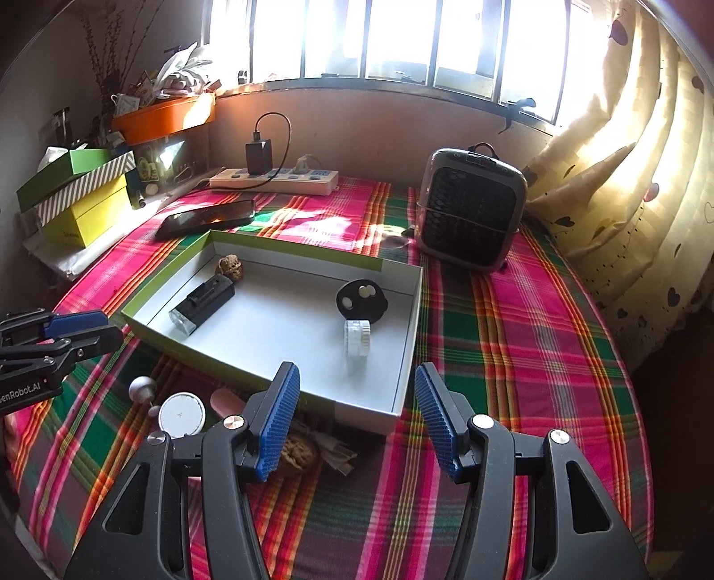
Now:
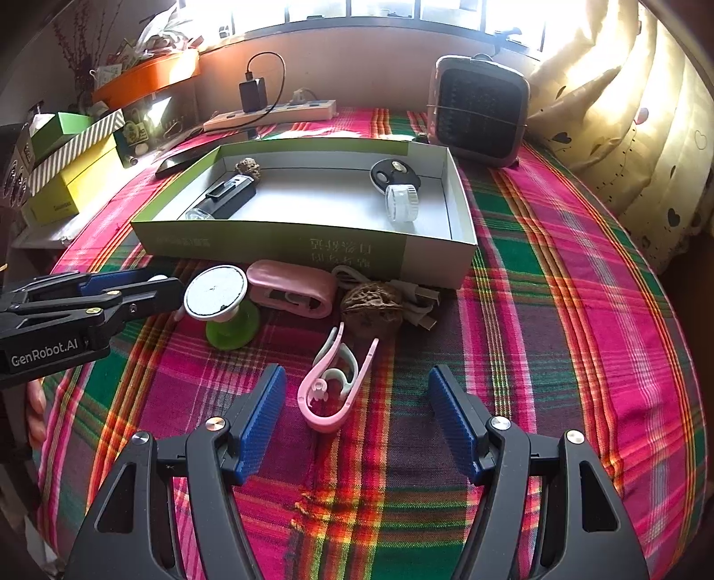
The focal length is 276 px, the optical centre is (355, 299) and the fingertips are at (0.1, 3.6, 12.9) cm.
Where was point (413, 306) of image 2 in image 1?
[332, 456]
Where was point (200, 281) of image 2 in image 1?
[171, 404]
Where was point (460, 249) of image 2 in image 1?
[385, 416]
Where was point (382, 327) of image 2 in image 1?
[305, 468]
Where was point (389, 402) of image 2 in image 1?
[304, 521]
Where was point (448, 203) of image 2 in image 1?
[409, 332]
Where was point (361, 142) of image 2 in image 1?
[338, 253]
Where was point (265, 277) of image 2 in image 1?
[222, 408]
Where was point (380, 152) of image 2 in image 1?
[355, 265]
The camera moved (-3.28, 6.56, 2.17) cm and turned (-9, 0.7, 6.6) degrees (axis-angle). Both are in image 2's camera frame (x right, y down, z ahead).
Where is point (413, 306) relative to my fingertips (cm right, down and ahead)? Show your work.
In image 1: (332, 456)
Lens distortion: too large to triangulate
Depth ~ 13.8 cm
Right of the camera = (x - centre x) * depth / focal length = (413 - 355) * 13.8 / 276 = 2.9 cm
Down from the camera = (y - centre y) * depth / focal length = (306 - 299) * 13.8 / 276 = 0.4 cm
From the fingertips = (right, down, depth) - fingertips = (2.9, 0.4, 13.8) - (0.1, 3.6, 12.9) = (2.8, -3.2, 0.9) cm
Between the fingers? no
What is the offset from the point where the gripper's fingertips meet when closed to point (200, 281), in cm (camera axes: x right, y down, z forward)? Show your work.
In image 1: (171, 404)
Lens distortion: too large to triangulate
Depth ~ 12.2 cm
Right of the camera ~ -7.7 cm
Down from the camera ~ -0.9 cm
From the fingertips = (right, down, depth) - fingertips = (-7.7, -0.9, 12.2) - (0.1, 3.6, 12.9) = (-7.8, -4.5, -0.7) cm
Between the fingers? no
